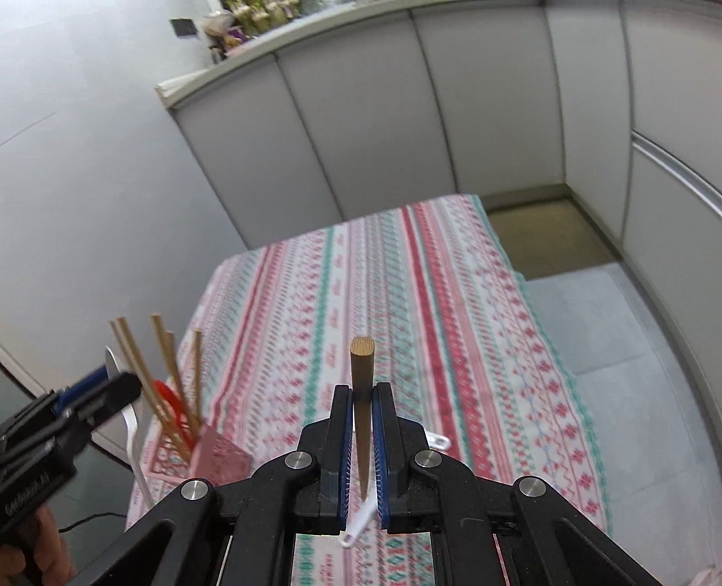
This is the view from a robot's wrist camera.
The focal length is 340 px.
**I'm trying to tell which is farther from the camera, pixel x=269, y=398 or the wooden chopstick @ x=363, y=360. Tell me briefly. It may not be in the frame, in which case answer null.**
Depth comparison of pixel x=269, y=398 and the wooden chopstick @ x=363, y=360: the farther is pixel x=269, y=398.

**What's the distance between the pink holder @ x=216, y=455 and pixel x=244, y=404, in centimetres? Round it. Tell me briefly. It may not be in the frame, in which case answer null.**
The pink holder @ x=216, y=455 and pixel x=244, y=404 are 12 cm apart.

